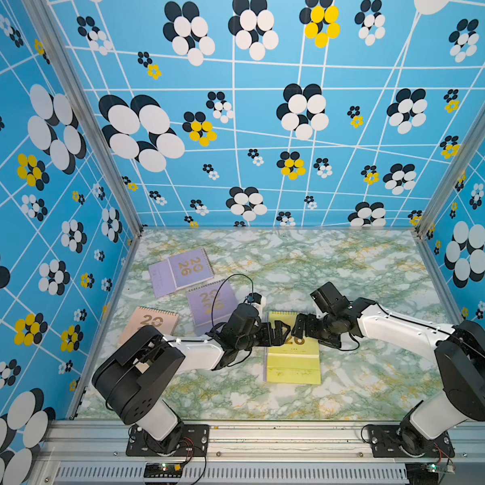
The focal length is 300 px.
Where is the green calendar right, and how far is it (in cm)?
(297, 360), 87.1 cm
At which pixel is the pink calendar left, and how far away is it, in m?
(165, 321), 0.958 m
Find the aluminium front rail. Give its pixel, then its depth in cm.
(240, 452), 74.5 cm
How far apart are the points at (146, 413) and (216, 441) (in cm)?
37.3
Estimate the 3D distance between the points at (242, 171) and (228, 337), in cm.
61.4
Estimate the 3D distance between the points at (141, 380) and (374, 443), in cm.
61.4
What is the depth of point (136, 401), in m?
0.44
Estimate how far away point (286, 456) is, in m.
0.74
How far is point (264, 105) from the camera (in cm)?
89.6
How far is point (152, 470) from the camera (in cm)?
73.3
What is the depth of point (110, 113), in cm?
90.0
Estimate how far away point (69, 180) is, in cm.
85.1
